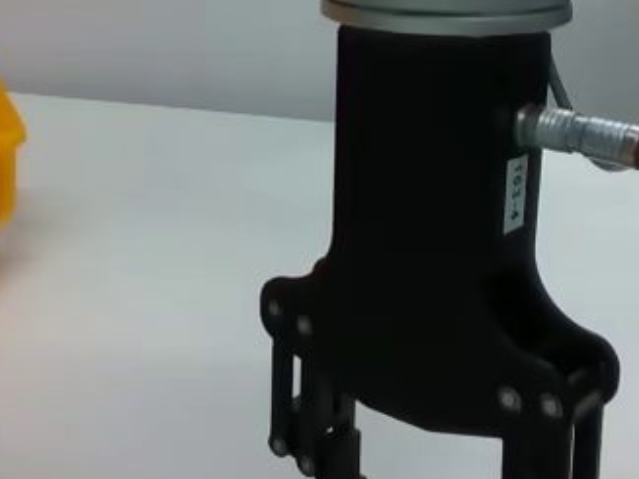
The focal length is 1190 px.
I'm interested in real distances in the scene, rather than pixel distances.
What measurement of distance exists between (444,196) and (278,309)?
0.062 metres

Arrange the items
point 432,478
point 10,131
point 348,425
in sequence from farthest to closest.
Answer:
1. point 10,131
2. point 432,478
3. point 348,425

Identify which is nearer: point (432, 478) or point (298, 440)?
point (298, 440)

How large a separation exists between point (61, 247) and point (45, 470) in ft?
0.616

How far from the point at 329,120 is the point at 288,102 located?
0.102 ft

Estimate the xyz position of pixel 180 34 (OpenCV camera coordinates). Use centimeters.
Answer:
(-9.5, -14.1, 80.5)

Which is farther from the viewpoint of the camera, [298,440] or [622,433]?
[622,433]

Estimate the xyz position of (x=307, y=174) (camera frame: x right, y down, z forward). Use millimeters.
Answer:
(-7, -37, 676)

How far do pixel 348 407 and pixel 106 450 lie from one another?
113 mm

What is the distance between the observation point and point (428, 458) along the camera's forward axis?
1.331 ft

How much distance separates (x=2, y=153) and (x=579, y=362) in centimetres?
30.4

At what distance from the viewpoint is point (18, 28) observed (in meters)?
0.812

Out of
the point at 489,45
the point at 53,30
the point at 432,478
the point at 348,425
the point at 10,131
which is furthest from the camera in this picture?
the point at 53,30

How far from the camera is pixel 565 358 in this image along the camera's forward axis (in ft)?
0.850

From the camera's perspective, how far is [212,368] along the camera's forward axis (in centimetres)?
45.2

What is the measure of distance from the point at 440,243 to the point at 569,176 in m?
0.471

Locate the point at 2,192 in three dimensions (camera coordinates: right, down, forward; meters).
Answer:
(-0.134, -0.020, 0.498)

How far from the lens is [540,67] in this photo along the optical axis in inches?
9.72

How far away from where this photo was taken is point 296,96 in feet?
2.676

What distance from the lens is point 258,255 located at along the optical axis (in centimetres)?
56.2

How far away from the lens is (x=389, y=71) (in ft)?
0.807

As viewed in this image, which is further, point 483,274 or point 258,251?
point 258,251

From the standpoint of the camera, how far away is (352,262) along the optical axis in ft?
0.884
